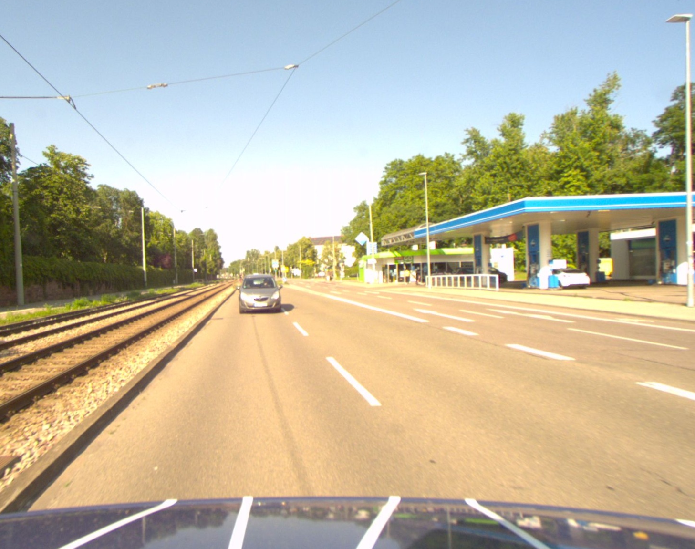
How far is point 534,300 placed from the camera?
24472mm

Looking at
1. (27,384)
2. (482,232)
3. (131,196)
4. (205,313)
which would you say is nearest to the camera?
(27,384)

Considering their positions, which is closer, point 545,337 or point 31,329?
point 545,337

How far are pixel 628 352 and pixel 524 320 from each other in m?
6.01

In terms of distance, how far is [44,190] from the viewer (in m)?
34.4

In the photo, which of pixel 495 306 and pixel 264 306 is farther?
pixel 495 306

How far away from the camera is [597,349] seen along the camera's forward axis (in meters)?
10.2

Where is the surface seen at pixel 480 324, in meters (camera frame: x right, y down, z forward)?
(3.74, 1.53, 14.44)

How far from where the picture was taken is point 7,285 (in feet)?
66.8

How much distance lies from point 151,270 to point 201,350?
51.3 m

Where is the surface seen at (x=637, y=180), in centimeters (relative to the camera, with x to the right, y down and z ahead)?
(2893, -974, 5397)

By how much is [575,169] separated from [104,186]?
62.5 metres

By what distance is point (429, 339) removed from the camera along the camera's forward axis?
11.1 meters

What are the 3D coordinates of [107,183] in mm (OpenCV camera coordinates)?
(-38744, -14630, 63025)

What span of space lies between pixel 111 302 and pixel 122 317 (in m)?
8.15

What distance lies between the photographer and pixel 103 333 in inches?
469

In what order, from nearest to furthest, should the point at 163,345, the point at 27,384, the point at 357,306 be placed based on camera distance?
the point at 27,384 < the point at 163,345 < the point at 357,306

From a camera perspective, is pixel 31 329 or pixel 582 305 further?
pixel 582 305

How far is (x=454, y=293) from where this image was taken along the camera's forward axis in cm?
3224

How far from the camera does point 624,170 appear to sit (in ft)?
202

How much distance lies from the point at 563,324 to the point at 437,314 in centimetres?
418

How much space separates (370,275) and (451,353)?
56264 mm

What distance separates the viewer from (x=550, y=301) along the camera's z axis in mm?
23773
